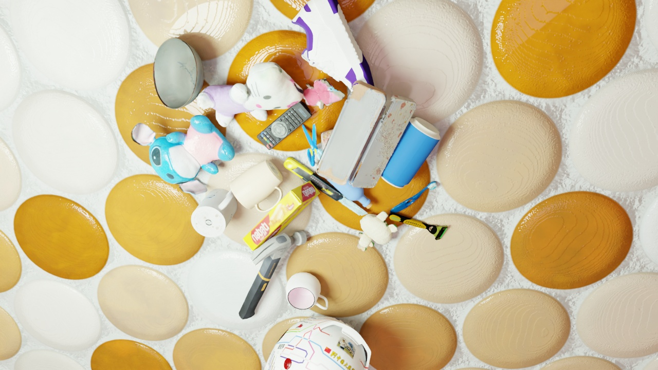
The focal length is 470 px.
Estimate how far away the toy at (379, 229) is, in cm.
114.1
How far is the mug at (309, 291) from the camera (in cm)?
122.6
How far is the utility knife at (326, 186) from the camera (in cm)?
112.0
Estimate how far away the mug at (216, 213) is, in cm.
113.6
